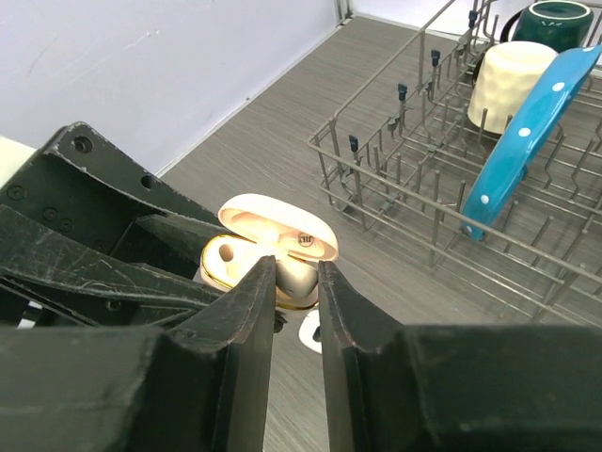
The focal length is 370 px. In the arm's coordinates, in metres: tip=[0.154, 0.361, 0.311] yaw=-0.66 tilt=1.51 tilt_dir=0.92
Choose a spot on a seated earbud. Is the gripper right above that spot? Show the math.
Seated earbud: at (295, 277)
Where the gripper would land: (295, 270)
Offset right in the picture ≈ 0.000 m
Offset up in the picture ≈ -0.004 m
Picture right, in the arm's axes = (cos(yaw), sin(yaw)) = (cos(-0.66), sin(-0.66)) = (0.790, -0.613)
Picture up, in the arm's axes = (-sin(yaw), cos(yaw)) = (0.613, 0.790)
Move = offset right · picture right + offset up · picture up = 0.000 · (0.790, -0.613) + (-0.004) · (0.613, 0.790) = (-0.002, -0.003) m
Goal = tip + move = (0.154, 0.361) + (-0.002, -0.003) = (0.152, 0.358) m
Distance to move = √((-0.002)² + (-0.003)²) = 0.004 m
Lined up (within 0.02 m)? 0.004 < 0.02, so yes
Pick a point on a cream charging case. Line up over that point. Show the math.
Cream charging case: at (270, 226)
Where the gripper would land: (295, 270)
Offset right in the picture ≈ -0.010 m
Offset up in the picture ≈ 0.019 m
Picture right, in the arm's axes = (cos(yaw), sin(yaw)) = (cos(-0.66), sin(-0.66)) = (0.790, -0.613)
Picture up, in the arm's axes = (-sin(yaw), cos(yaw)) = (0.613, 0.790)
Move = offset right · picture right + offset up · picture up = -0.010 · (0.790, -0.613) + 0.019 · (0.613, 0.790) = (0.004, 0.021) m
Goal = tip + move = (0.154, 0.361) + (0.004, 0.021) = (0.158, 0.382) m
Distance to move = √(0.004² + 0.021²) = 0.021 m
Lined up before the move (within 0.02 m)? 0.021 ≥ 0.02, so no
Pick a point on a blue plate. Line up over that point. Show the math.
Blue plate: at (528, 132)
Where the gripper would land: (295, 270)
Offset right in the picture ≈ 0.152 m
Offset up in the picture ≈ 0.137 m
Picture right, in the arm's axes = (cos(yaw), sin(yaw)) = (cos(-0.66), sin(-0.66)) = (0.790, -0.613)
Picture up, in the arm's axes = (-sin(yaw), cos(yaw)) = (0.613, 0.790)
Move = offset right · picture right + offset up · picture up = 0.152 · (0.790, -0.613) + 0.137 · (0.613, 0.790) = (0.204, 0.015) m
Goal = tip + move = (0.154, 0.361) + (0.204, 0.015) = (0.358, 0.376) m
Distance to move = √(0.204² + 0.015²) = 0.205 m
Lined up before the move (within 0.02 m)? 0.205 ≥ 0.02, so no
